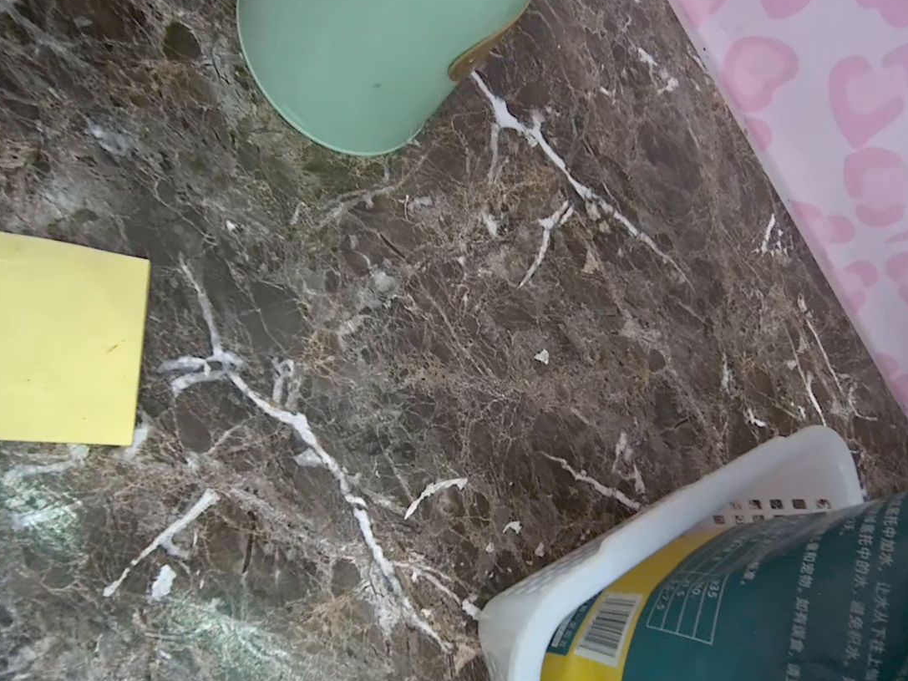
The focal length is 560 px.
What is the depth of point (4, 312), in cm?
21.5
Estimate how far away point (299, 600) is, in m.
0.276
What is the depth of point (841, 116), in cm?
45.8
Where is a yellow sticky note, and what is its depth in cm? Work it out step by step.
Position in the image: (17, 316)
Endpoints: (5, 439), (25, 236)
Span in the image = √((25 − 5)² + (439 − 236)²) = 204 px
Actual span ≈ 7.5 cm
Distance = focal length × actual span / span in the image = 560 × 7.5 / 204 = 20.6 cm
